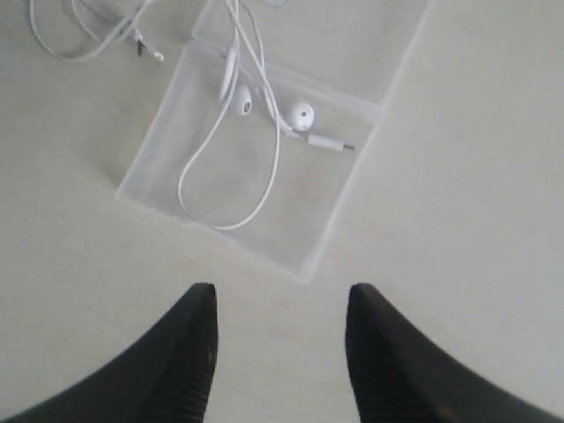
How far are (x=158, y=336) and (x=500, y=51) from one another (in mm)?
216

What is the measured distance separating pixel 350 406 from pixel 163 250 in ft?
0.414

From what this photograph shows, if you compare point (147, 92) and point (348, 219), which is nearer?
point (348, 219)

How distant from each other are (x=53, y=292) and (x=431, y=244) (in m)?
0.207

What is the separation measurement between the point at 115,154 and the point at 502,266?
8.34 inches

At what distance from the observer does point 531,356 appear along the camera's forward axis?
20.9 cm

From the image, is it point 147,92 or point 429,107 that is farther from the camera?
point 147,92

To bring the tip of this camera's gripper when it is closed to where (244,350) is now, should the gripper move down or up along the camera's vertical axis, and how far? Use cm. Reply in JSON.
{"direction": "down", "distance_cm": 5.0}

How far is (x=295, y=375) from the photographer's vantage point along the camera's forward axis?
0.224m

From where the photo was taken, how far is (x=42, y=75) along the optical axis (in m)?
0.258

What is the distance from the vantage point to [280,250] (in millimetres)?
229

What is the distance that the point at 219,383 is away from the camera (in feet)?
0.753

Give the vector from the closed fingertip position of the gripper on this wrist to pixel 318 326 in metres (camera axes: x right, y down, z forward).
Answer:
(0.020, 0.036, 0.104)

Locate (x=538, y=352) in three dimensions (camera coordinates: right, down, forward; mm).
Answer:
(123, 75, 208)

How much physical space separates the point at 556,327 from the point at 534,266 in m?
0.030

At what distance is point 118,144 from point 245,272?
102mm

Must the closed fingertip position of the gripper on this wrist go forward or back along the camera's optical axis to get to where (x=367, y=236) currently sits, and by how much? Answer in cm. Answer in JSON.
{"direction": "forward", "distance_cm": 10.3}

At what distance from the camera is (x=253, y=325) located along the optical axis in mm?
229

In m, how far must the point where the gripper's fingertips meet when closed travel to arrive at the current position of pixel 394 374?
0.046

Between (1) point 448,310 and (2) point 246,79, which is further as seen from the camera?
(2) point 246,79

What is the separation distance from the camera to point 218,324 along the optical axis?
0.232 meters

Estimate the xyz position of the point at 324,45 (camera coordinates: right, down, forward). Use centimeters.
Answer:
(2.3, -8.0, 23.3)

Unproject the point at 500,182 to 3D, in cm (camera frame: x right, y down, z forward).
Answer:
(10.9, -0.6, 21.6)

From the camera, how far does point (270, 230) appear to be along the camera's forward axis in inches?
9.04

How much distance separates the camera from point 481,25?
22.4 centimetres
